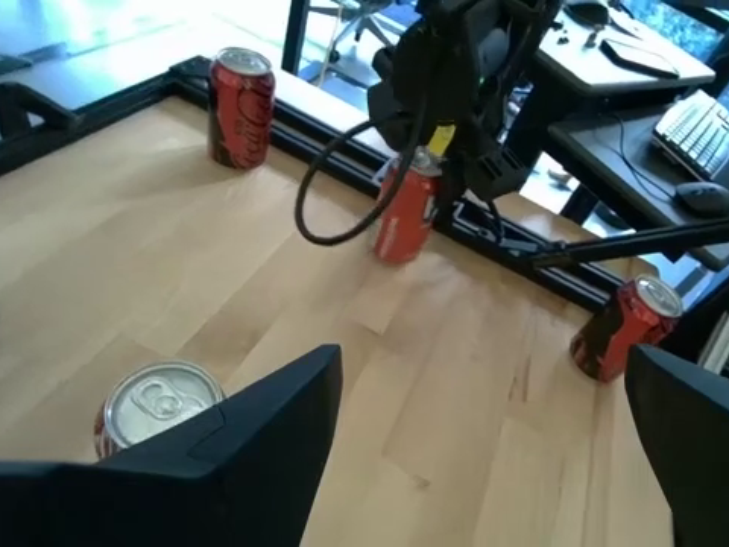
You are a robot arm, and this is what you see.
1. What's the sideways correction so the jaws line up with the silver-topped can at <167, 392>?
left by 15.3 cm
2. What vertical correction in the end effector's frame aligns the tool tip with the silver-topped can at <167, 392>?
down by 9.1 cm
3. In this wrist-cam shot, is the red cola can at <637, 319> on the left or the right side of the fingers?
right
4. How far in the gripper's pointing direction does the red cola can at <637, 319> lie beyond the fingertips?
about 34.8 cm
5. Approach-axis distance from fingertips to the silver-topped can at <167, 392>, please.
about 12.7 cm
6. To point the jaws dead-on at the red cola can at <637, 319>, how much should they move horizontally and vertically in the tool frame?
right by 19.0 cm, down by 14.9 cm
